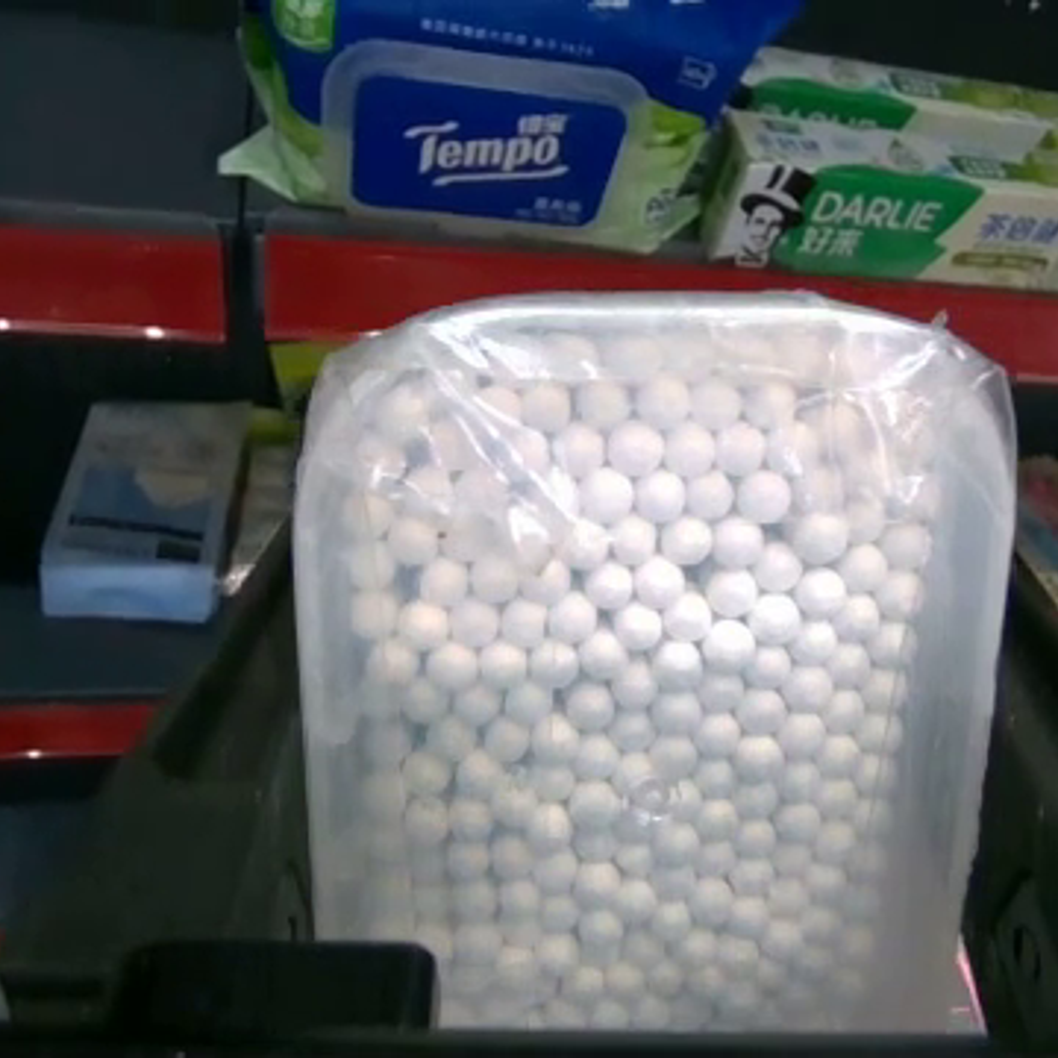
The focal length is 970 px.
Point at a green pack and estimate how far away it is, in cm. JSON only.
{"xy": [844, 201], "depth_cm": 39.8}
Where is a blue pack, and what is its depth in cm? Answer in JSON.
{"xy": [509, 116], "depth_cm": 33.7}
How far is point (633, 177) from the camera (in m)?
0.36
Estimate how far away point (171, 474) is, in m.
0.73
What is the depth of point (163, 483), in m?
0.72
